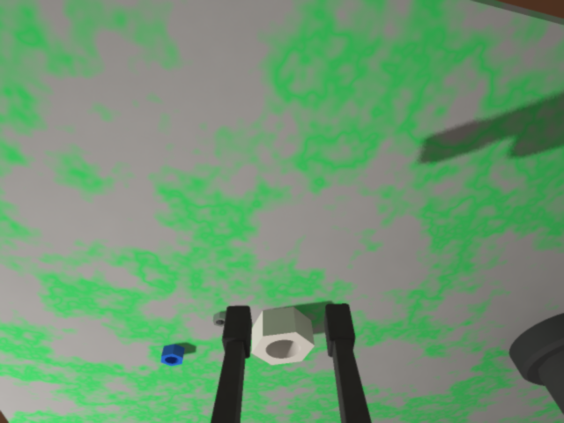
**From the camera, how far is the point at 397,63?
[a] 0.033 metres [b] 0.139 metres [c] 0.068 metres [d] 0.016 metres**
[b] 0.139 metres

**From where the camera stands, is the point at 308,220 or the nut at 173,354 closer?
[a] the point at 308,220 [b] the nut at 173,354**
[a] the point at 308,220

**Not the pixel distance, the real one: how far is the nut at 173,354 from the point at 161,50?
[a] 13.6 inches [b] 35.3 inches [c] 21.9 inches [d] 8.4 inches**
[d] 8.4 inches

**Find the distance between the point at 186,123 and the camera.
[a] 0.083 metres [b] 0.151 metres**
[b] 0.151 metres

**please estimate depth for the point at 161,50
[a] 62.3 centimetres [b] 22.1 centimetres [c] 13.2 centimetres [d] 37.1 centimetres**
[c] 13.2 centimetres

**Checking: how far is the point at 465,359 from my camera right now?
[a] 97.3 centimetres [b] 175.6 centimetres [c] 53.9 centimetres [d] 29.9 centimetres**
[d] 29.9 centimetres

